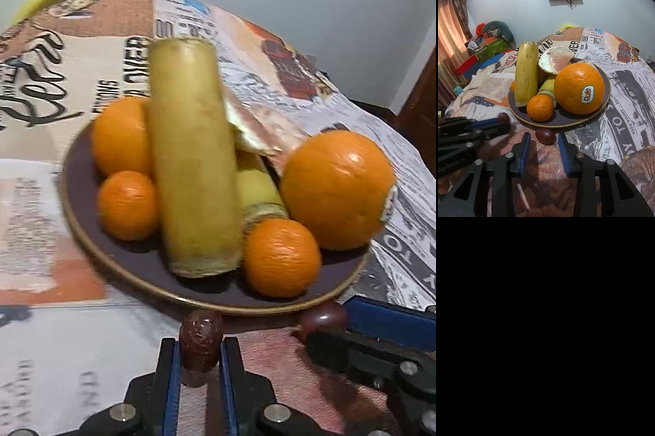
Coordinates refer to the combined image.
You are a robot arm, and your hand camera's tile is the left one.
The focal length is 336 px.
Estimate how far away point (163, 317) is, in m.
0.148
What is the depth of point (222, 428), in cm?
11.9
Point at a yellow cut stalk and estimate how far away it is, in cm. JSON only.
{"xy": [196, 158], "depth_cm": 12.7}
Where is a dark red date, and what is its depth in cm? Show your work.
Position in the image: (200, 343)
Opposite edges: (198, 372), (202, 310)
Size in the image = sqrt((202 - 198)^2 + (372 - 310)^2) = 62 px
Real size ≈ 2.2 cm
Depth = focal length * real size / size in the image = 336 * 2.2 / 62 = 11.9 cm
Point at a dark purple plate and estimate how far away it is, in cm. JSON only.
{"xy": [85, 196], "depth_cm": 16.7}
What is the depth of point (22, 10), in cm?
86.4
